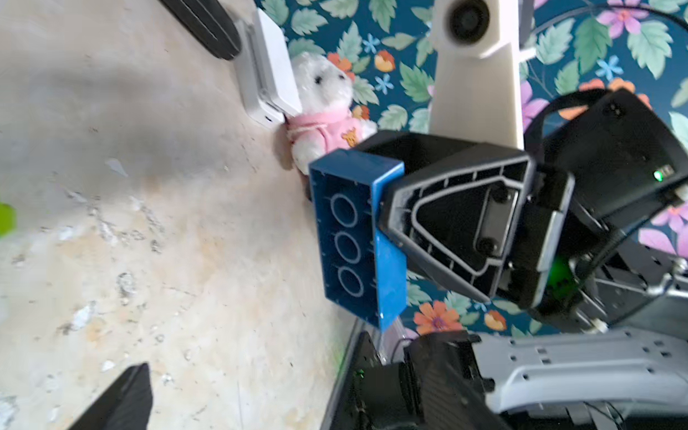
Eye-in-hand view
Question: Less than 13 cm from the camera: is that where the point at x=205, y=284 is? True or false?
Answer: false

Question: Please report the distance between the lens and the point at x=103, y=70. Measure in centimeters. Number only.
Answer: 26.3

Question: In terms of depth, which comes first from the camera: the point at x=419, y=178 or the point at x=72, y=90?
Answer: point at x=419, y=178

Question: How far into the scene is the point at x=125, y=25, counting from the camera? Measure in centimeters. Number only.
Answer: 30.1

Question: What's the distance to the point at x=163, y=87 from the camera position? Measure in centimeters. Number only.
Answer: 32.7

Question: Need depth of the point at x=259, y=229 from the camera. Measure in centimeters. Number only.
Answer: 41.3

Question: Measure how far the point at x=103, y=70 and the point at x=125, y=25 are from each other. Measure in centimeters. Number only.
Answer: 6.8

